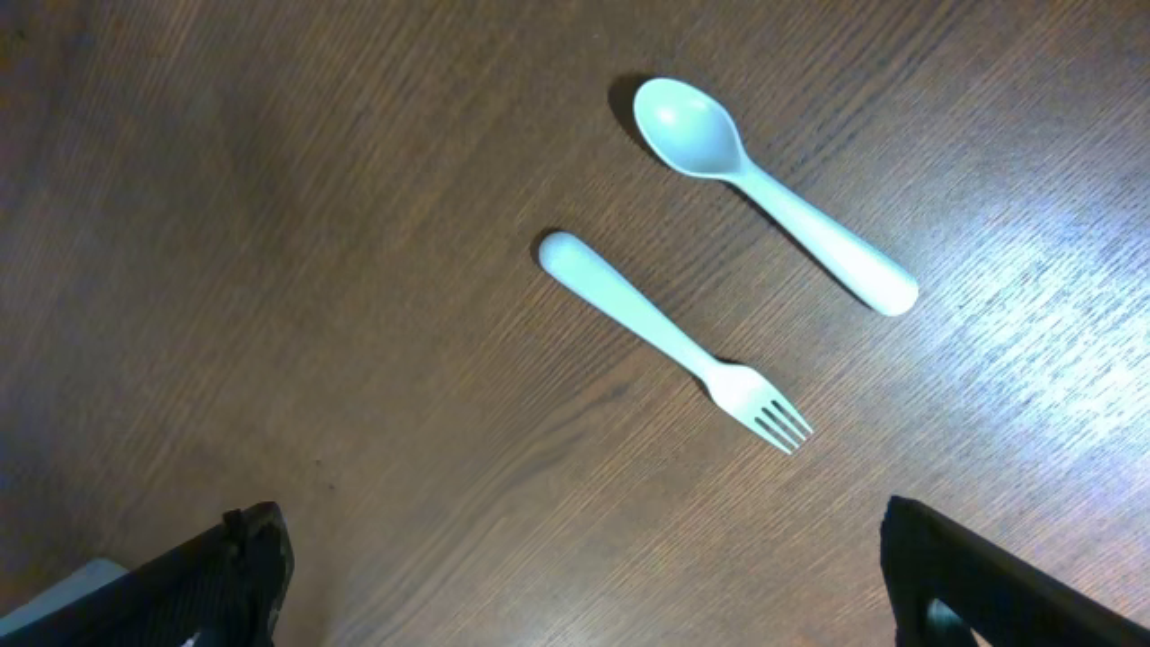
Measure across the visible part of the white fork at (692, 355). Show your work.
Actual size ≈ 16.7 cm
Edges: (543, 243), (804, 439)
Apparent size = sqrt((804 - 543)^2 + (439 - 243)^2) = 326 px
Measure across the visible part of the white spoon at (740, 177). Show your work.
Actual size ≈ 15.7 cm
Edges: (642, 89), (895, 315)
Apparent size = sqrt((895 - 642)^2 + (315 - 89)^2) = 339 px
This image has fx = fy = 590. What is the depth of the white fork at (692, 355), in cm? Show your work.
Distance from the camera = focal length * actual size / apparent size = 590 * 16.7 / 326 = 30.2 cm
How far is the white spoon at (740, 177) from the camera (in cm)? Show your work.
Distance from the camera = focal length * actual size / apparent size = 590 * 15.7 / 339 = 27.3 cm
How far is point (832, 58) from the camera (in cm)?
25.2
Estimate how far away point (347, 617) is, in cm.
36.4
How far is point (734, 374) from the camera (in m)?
0.291
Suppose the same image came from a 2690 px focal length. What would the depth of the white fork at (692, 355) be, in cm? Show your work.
Distance from the camera = focal length * actual size / apparent size = 2690 * 16.7 / 326 = 137.8 cm
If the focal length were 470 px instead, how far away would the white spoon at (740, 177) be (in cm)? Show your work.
Distance from the camera = focal length * actual size / apparent size = 470 * 15.7 / 339 = 21.8 cm
